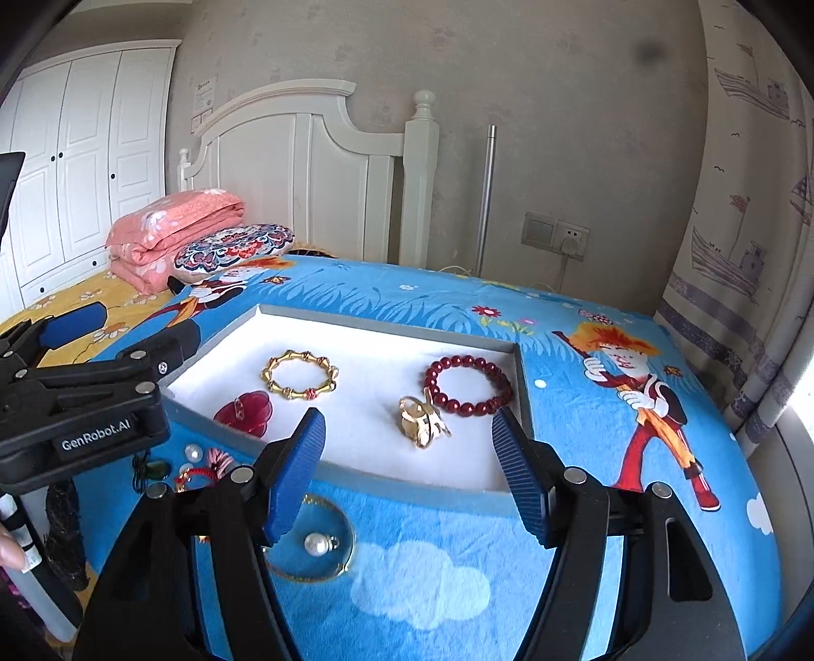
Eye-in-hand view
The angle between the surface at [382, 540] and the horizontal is 0°.
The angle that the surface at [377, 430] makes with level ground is 2°.
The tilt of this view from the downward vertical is 60°.
